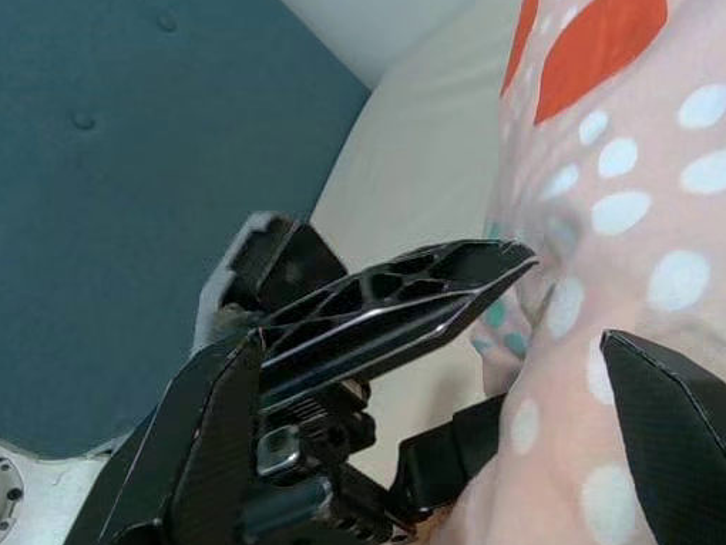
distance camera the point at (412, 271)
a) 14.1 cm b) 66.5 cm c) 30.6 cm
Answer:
a
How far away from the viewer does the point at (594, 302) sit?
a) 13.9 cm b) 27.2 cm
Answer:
a
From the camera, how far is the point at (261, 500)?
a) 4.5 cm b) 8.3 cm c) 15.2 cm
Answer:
c
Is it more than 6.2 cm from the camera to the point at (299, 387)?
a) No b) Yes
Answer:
b
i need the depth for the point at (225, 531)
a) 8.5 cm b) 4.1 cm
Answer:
a
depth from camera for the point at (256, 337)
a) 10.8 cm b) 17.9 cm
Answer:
a
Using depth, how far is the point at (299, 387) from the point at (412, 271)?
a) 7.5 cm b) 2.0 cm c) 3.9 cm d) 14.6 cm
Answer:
c
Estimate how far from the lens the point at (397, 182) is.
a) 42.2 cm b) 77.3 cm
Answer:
b
